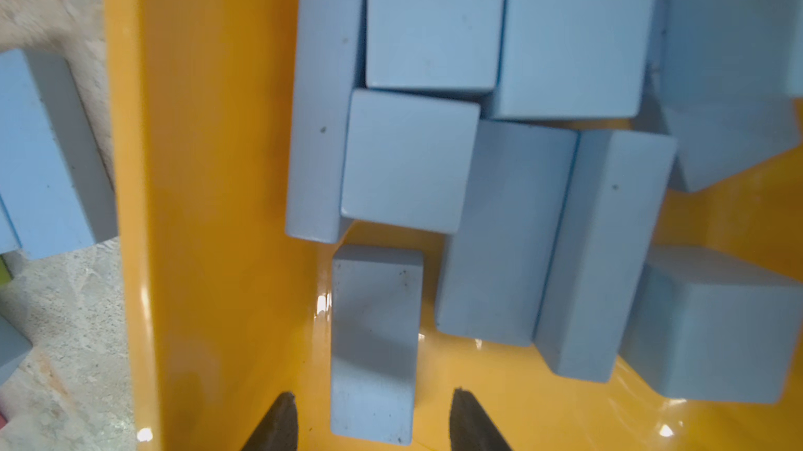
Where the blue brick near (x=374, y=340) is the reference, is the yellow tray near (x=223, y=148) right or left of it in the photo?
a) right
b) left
b
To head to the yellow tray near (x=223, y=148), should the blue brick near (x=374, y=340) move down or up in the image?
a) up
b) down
a
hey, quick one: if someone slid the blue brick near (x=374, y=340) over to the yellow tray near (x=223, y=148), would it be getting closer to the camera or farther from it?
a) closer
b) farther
a
